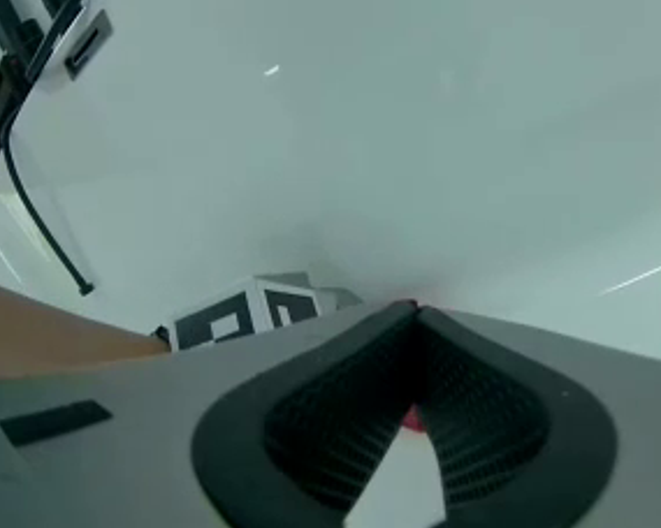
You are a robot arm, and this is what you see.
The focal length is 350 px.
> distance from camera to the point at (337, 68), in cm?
23.2 cm
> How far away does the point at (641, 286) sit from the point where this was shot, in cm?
24.6 cm
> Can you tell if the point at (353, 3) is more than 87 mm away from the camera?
yes
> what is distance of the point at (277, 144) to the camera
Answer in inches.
11.5 in
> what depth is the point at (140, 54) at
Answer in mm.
288 mm
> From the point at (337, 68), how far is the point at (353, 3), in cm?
5.0 cm
